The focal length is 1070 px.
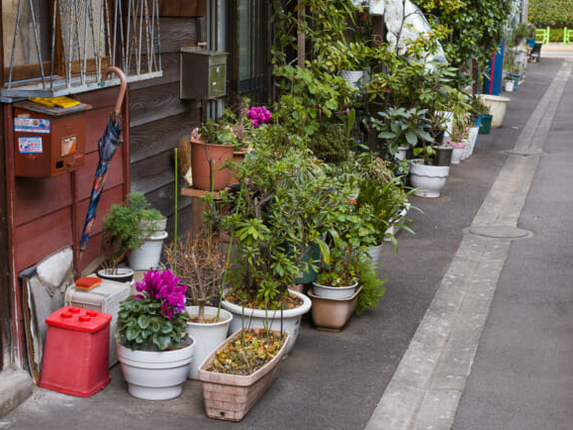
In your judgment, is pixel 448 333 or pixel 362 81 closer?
pixel 448 333

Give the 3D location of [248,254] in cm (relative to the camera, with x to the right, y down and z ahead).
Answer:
(-26, 27, 731)

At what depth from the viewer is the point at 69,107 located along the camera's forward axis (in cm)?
630

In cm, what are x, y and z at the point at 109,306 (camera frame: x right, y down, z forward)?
(-114, 59, 681)

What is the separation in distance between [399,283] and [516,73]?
21.6 m

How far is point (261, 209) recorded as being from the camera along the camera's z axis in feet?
25.2

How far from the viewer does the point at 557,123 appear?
22.1 metres

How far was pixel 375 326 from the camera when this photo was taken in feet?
27.0

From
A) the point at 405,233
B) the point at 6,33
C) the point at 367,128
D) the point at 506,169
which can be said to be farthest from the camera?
the point at 506,169

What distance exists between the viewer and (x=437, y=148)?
14.4 meters

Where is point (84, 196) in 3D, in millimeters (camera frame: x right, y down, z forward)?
(-1378, -125, 7226)

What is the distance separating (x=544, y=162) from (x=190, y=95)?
9.32m

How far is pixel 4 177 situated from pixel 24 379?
4.04 feet

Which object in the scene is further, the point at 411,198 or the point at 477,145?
the point at 477,145

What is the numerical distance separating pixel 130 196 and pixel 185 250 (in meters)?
0.58

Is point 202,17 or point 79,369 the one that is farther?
point 202,17

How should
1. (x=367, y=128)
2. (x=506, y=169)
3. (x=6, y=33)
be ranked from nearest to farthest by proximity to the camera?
1. (x=6, y=33)
2. (x=367, y=128)
3. (x=506, y=169)

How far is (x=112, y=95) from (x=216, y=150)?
135 cm

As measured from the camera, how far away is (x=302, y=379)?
7009mm

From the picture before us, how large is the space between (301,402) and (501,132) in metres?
14.6

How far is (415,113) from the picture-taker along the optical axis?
518 inches

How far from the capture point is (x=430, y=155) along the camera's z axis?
14.0 metres

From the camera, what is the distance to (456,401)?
266 inches
